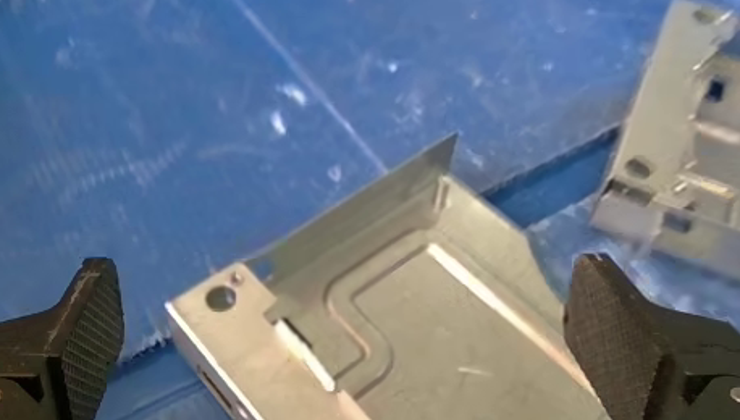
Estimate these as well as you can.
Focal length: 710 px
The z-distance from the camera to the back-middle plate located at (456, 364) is 20 cm.
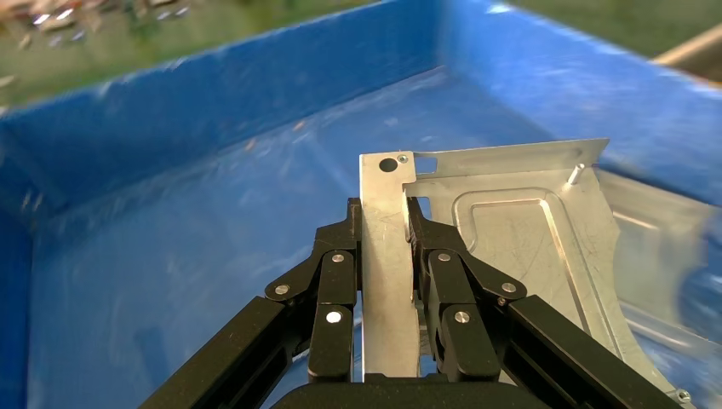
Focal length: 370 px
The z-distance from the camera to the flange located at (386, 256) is 15 cm.
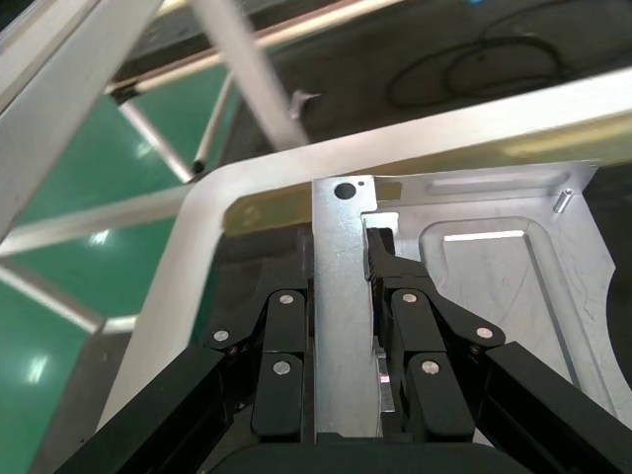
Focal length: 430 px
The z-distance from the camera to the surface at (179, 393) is 9 cm.
